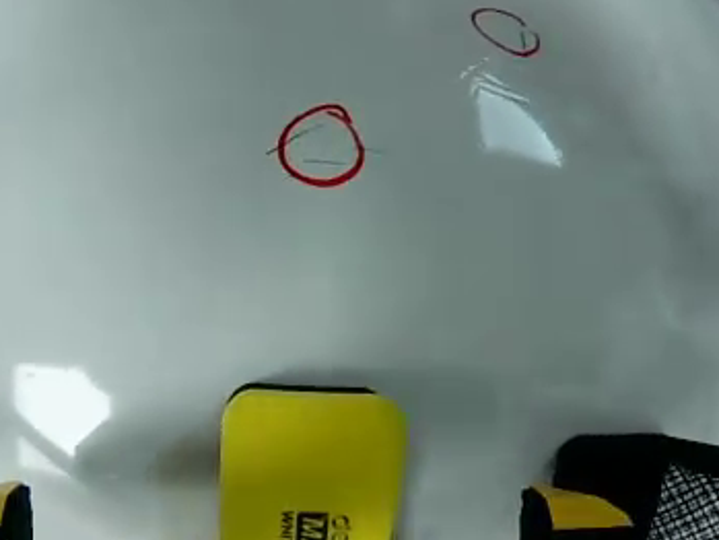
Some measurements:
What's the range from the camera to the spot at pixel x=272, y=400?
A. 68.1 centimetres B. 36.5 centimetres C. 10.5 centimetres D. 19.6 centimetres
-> C
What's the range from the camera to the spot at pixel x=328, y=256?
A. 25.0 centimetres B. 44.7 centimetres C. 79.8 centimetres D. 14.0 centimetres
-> D
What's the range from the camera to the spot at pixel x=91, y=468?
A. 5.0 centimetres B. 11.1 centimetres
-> B
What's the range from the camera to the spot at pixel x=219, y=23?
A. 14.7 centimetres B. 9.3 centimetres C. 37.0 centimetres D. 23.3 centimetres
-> A
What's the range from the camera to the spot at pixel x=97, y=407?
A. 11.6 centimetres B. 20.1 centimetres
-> A
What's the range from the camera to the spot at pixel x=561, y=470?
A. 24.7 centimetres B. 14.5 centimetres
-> B
